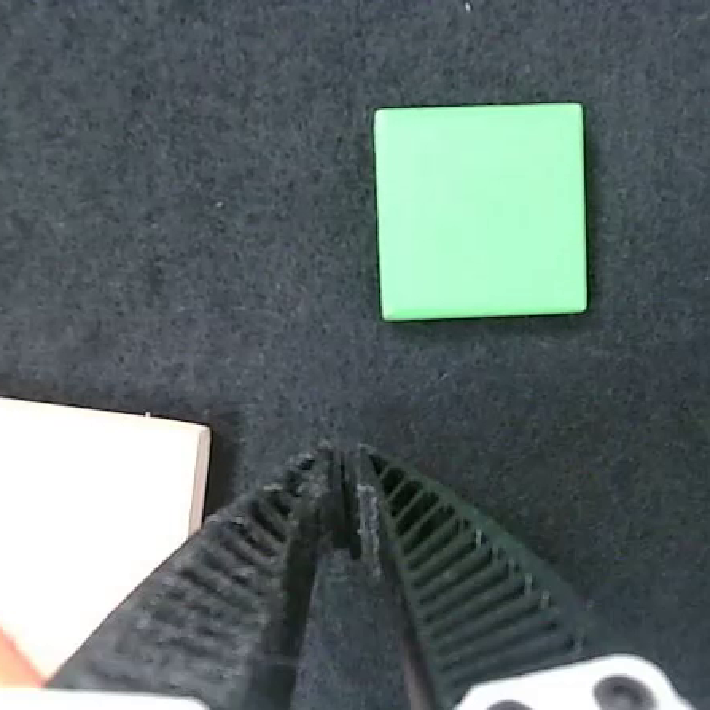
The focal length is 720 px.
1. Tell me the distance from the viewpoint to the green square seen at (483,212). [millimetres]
125
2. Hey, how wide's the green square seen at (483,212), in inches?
1.4
